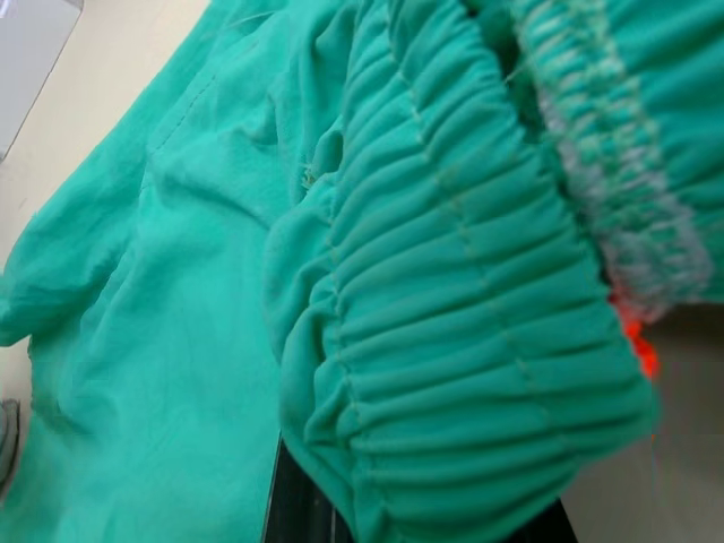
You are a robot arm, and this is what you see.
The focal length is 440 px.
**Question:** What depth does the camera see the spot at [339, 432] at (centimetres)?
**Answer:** 6.0 centimetres.

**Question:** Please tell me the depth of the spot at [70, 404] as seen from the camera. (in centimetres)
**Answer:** 18.5 centimetres.

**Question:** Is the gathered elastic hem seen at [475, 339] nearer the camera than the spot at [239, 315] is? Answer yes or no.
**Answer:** Yes.

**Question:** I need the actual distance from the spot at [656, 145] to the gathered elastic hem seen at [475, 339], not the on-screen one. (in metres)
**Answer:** 0.030 metres.

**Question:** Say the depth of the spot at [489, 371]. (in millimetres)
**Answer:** 55 millimetres.

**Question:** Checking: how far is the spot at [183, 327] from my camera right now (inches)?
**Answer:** 5.4 inches.

